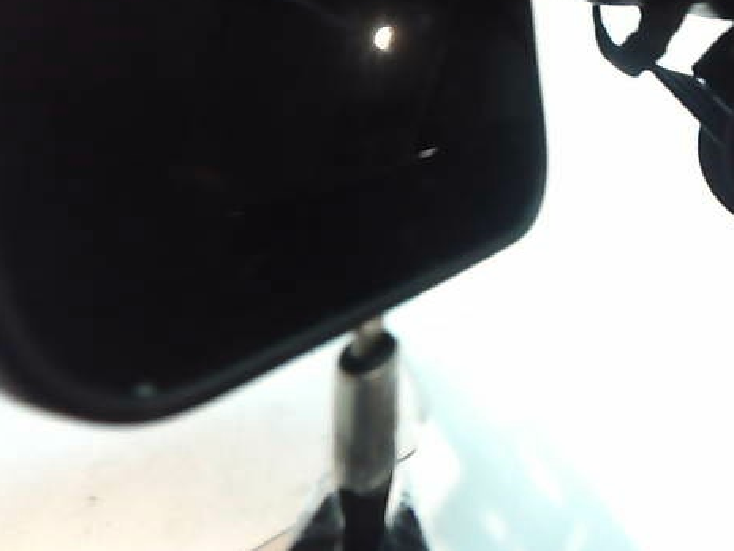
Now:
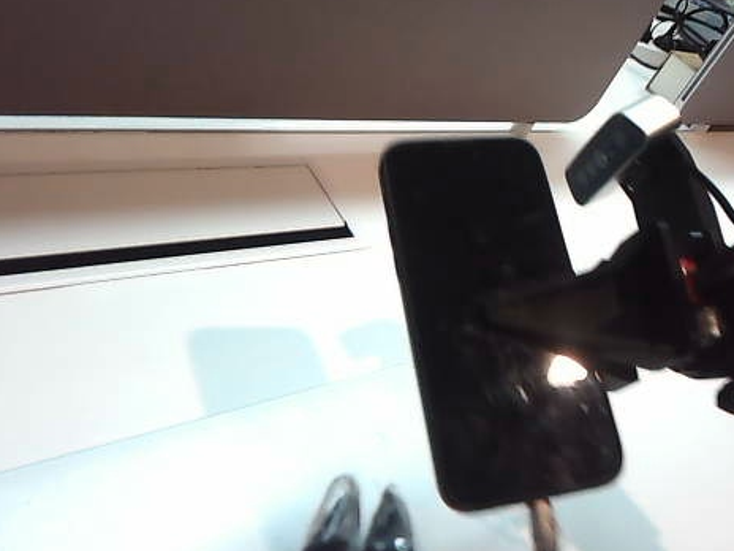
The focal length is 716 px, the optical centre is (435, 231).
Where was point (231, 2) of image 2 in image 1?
out of view
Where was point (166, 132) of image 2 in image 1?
out of view
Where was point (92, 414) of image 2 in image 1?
out of view
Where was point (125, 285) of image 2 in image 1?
out of view
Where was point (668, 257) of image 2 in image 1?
out of view
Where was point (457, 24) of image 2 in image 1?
out of view
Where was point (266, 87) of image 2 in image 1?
out of view
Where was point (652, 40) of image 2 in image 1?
out of view
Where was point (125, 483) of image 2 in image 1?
out of view
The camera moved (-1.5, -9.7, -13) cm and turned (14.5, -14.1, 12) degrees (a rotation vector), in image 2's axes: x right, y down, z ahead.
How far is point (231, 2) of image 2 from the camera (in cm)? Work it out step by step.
Match in image 1: out of view, so can't triangulate
Estimated depth ≈ 52.0 cm
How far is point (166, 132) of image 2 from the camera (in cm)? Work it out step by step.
Match in image 1: out of view, so can't triangulate
Estimated depth ≈ 60.0 cm
